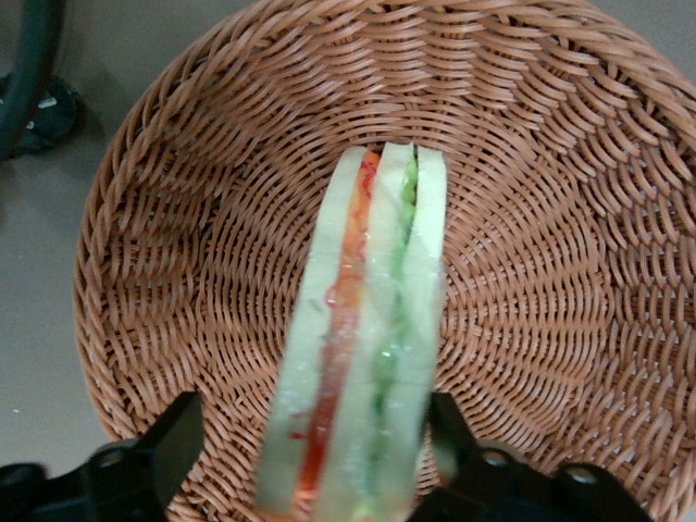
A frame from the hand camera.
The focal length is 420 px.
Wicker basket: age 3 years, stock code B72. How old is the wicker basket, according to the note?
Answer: 3 years
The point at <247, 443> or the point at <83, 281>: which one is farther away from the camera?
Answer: The point at <247, 443>
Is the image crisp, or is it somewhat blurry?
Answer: Somewhat blurry
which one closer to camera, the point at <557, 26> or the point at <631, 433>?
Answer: The point at <557, 26>
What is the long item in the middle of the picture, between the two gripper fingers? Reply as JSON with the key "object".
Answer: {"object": "sandwich"}
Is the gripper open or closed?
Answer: The gripper is open, with its two fingers spread apart.
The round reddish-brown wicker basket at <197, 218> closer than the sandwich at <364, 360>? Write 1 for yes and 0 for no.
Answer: 0
